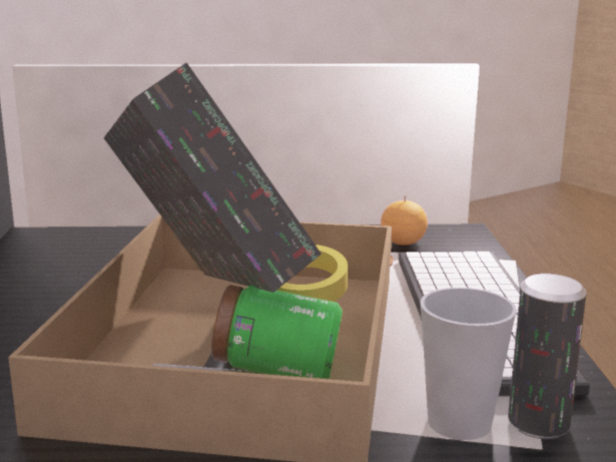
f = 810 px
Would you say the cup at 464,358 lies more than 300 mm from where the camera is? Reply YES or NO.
YES
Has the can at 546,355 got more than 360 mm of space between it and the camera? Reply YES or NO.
YES
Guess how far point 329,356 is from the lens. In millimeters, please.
701 mm
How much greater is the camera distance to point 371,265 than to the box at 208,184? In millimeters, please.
352 mm
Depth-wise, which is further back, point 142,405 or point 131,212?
point 131,212
